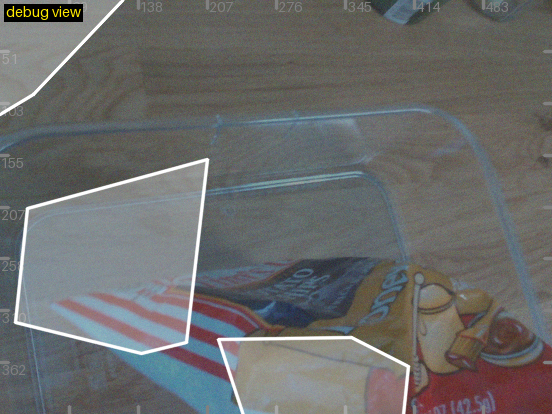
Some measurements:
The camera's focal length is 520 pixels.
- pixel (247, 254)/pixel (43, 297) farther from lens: Pixel (247, 254).
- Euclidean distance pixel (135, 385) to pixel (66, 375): 3.4 cm.
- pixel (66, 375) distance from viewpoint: 26.2 cm.
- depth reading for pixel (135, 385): 27.2 cm.
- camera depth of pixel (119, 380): 27.0 cm.
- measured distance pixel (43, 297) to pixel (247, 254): 11.3 cm.
